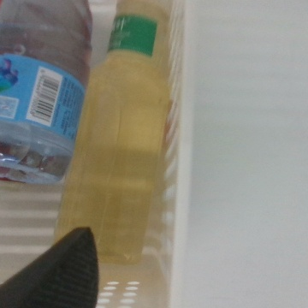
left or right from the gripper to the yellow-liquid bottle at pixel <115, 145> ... Left.
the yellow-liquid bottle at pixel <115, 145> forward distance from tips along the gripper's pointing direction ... 13.2 centimeters.
